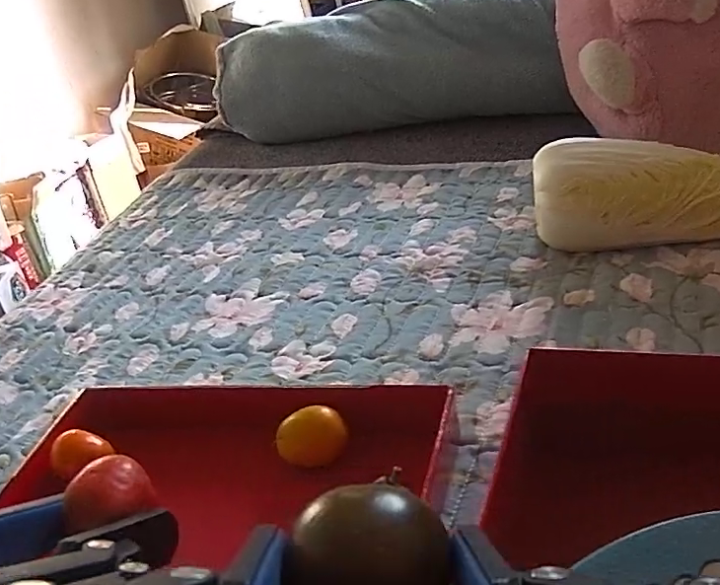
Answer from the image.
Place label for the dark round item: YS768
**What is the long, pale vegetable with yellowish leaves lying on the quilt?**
It is a napa cabbage.

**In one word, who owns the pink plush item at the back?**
Unknown

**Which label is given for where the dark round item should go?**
The dark round item should go to the place labelled YS768.

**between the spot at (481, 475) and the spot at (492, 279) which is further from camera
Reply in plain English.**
the spot at (492, 279)

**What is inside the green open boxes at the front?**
The open boxes are red, not green.

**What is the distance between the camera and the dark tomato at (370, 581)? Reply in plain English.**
The depth is 4.5 inches.

